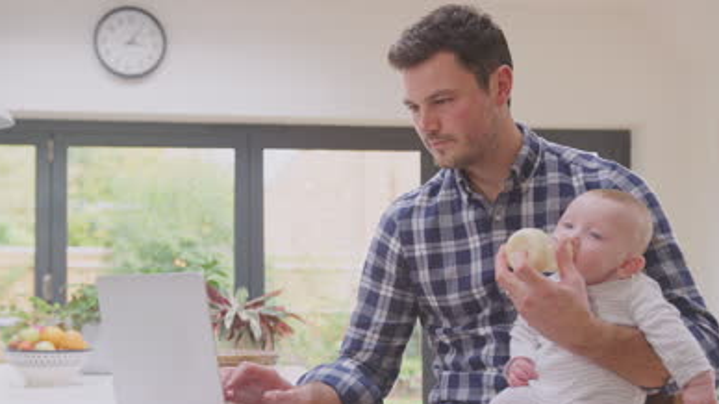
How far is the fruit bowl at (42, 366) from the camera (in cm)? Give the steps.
Edges: (7, 361), (85, 360)
Physical span ≈ 22.7 cm
Span in pixels = √((85 − 7)² + (361 − 360)²) = 78 px
Focal length ≈ 1000 px
Distance from the camera = focal length × physical span ÷ span in pixels = 1000 × 22.7 ÷ 78 = 291.0 cm
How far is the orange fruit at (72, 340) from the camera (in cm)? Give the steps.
Edges: (60, 342), (87, 342)
Physical span ≈ 8.3 cm
Span in pixels = 87 − 60 = 27 px
Distance from the camera = focal length × physical span ÷ span in pixels = 1000 × 8.3 ÷ 27 = 307.4 cm
